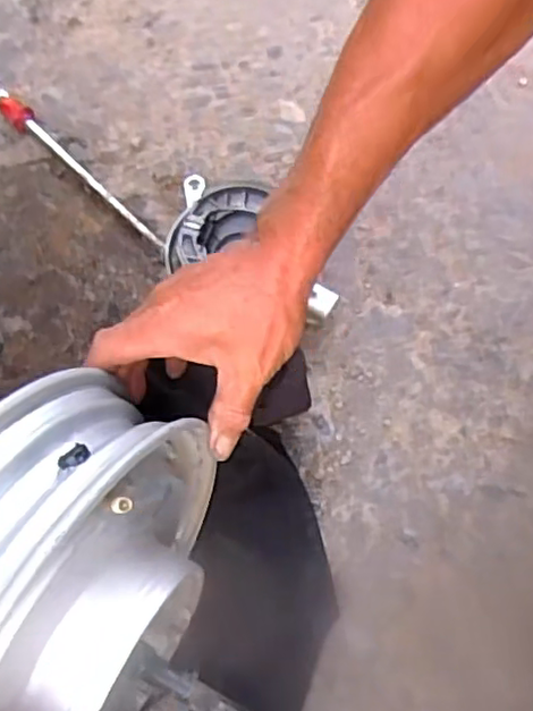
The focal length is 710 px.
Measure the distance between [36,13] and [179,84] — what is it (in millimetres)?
195

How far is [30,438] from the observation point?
0.351 meters

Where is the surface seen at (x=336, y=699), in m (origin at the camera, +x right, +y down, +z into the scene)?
(0.052, 0.255, 0.512)

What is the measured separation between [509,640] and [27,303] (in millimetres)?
501

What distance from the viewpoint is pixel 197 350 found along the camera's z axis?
414mm

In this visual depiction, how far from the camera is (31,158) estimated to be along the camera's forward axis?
0.728 m

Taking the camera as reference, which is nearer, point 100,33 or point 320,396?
point 320,396

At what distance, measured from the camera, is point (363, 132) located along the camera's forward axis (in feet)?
1.233

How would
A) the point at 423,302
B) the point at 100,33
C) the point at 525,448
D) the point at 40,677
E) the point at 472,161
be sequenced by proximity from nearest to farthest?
the point at 40,677
the point at 525,448
the point at 423,302
the point at 472,161
the point at 100,33

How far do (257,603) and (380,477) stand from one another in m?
0.143

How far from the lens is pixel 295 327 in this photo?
0.414 m

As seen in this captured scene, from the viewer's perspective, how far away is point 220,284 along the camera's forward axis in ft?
1.338

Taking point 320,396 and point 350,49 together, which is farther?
point 320,396

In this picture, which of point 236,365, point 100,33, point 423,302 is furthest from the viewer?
point 100,33

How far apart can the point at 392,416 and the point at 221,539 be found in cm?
17.9

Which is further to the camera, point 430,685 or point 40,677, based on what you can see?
point 430,685

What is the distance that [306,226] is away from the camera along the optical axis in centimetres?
39.4

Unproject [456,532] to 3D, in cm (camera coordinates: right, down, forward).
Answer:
(15.3, 14.3, 56.2)

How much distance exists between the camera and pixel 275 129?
2.430 feet

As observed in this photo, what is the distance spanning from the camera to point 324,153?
37.9cm

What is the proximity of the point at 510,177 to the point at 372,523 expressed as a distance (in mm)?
379

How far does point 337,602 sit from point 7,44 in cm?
67.9

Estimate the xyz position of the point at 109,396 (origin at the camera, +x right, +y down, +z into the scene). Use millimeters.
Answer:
(-90, 24, 409)
